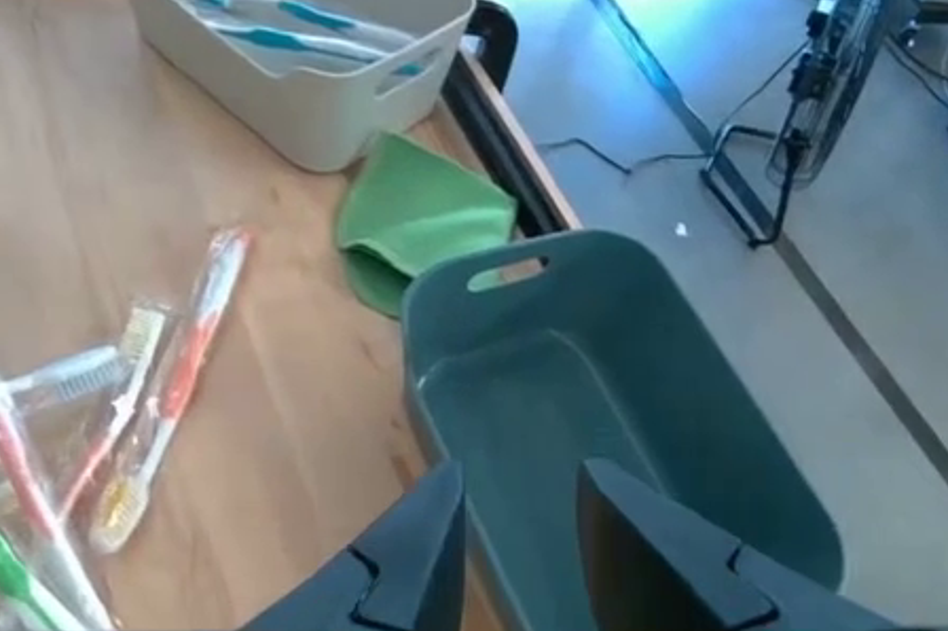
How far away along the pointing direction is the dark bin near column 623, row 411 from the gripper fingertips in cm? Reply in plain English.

Measured along the approach axis, the fingertips are short of the dark bin near column 623, row 411 by 25.7 cm.

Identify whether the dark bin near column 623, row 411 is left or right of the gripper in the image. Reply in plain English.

To line up with the dark bin near column 623, row 411, the gripper must shift right.

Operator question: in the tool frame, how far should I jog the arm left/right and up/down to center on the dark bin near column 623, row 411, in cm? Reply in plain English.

To line the gripper up with the dark bin near column 623, row 411 in its own frame, it should move 7.8 cm right and 10.3 cm down.

